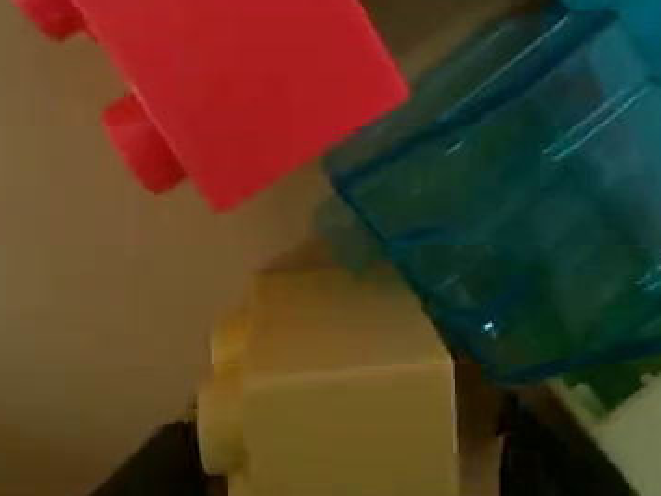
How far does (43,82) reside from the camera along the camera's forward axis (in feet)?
0.279

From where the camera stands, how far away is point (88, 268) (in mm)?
92

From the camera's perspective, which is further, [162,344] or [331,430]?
[162,344]

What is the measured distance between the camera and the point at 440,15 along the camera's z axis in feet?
0.288

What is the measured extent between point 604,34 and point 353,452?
44 mm

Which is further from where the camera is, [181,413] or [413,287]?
[181,413]

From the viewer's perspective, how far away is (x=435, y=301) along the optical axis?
0.074m

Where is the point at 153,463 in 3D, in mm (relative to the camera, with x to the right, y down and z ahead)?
(-19, 23, 81)

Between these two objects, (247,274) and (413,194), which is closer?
(413,194)

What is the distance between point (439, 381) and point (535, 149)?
2.4 cm

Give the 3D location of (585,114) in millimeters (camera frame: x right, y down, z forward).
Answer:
(24, -13, 67)

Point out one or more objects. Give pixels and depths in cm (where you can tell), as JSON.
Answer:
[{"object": "pale yellow block", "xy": [349, 485], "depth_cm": 6.6}, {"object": "clear blue block", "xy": [572, 186]}]

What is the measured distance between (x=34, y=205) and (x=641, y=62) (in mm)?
70

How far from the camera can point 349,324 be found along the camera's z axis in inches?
2.90

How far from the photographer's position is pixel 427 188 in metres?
0.071

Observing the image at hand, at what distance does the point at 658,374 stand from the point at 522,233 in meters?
0.019

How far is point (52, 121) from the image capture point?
0.086m

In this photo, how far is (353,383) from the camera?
0.209 feet
